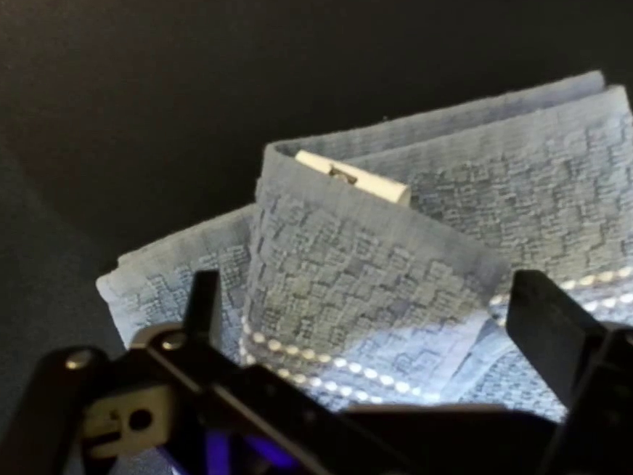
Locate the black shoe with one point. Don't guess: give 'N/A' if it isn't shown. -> N/A
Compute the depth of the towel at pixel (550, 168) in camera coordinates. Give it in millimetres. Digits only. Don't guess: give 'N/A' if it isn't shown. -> 172
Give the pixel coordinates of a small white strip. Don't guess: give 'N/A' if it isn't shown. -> (358, 178)
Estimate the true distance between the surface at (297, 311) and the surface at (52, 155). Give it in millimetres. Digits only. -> 110
